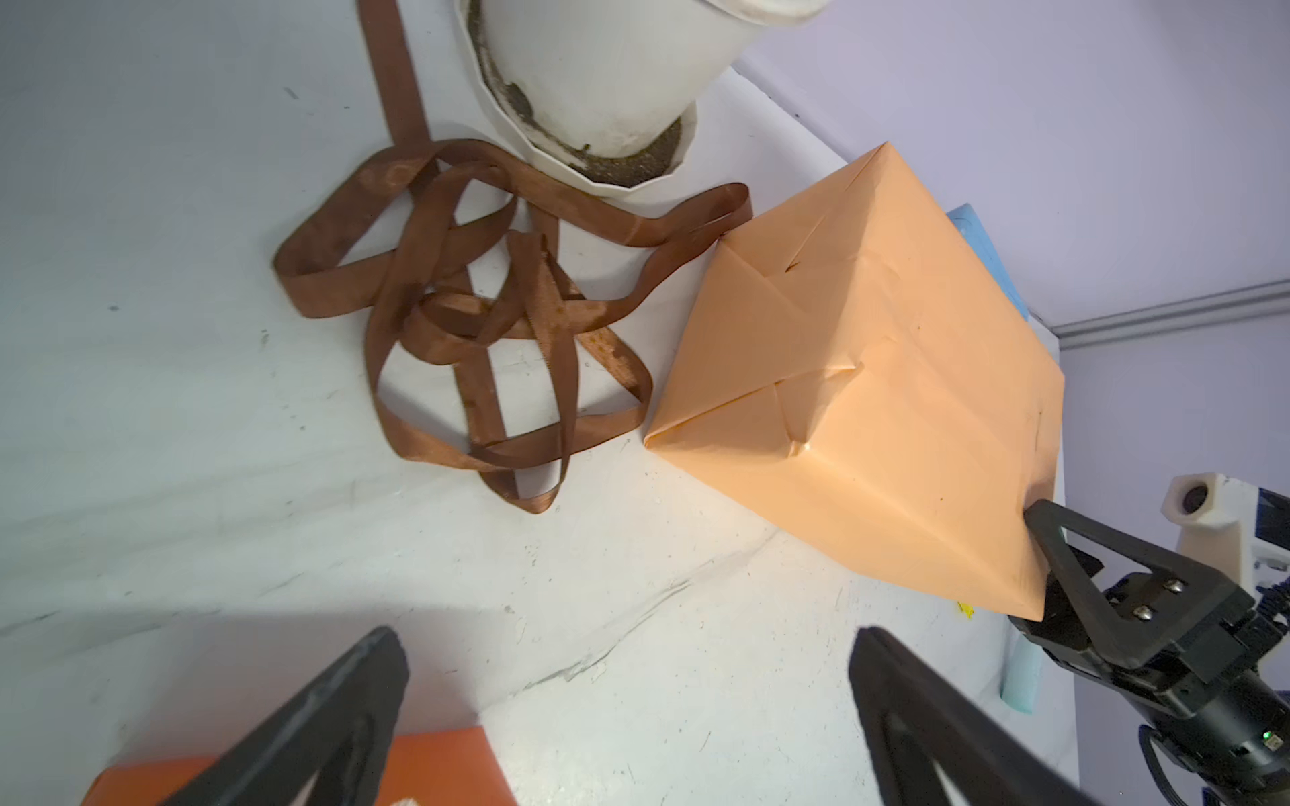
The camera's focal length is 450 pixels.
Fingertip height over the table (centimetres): 16.5
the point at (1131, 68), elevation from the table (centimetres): 17.2
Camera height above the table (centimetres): 25.3
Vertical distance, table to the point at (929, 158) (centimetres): 3.1
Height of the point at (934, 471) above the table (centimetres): 13.1
